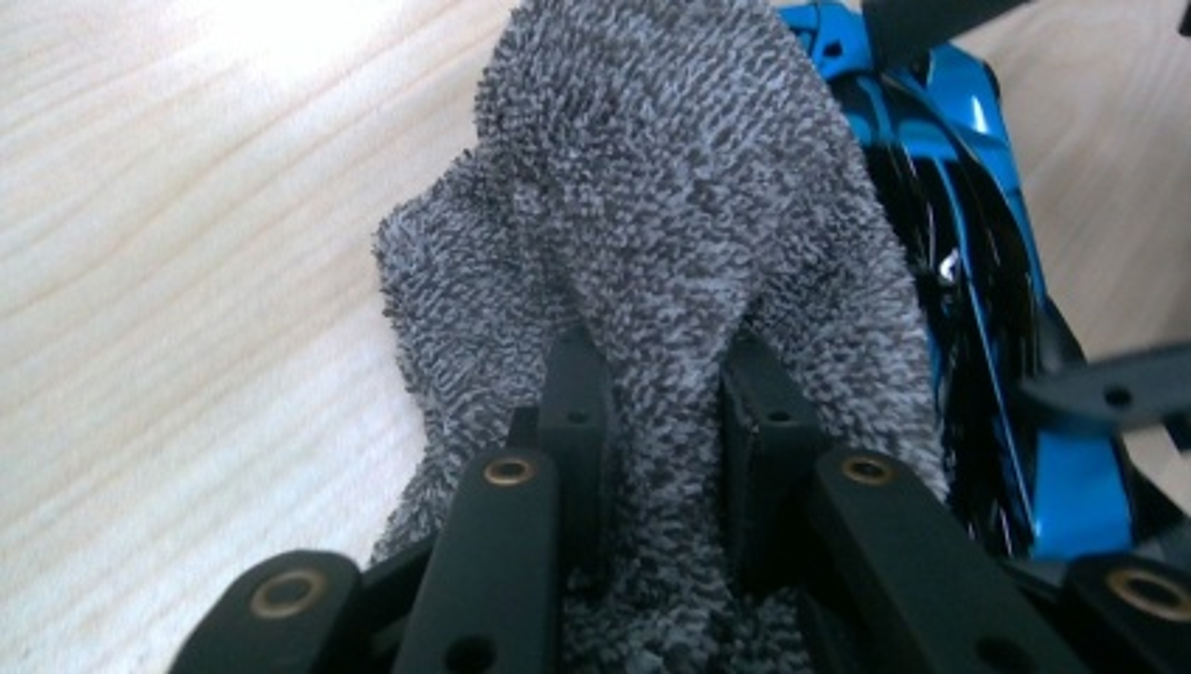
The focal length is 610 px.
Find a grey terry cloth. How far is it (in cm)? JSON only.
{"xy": [675, 237], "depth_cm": 7.8}
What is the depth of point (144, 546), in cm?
10.8
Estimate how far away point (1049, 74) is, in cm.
18.6
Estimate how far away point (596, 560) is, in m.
0.074
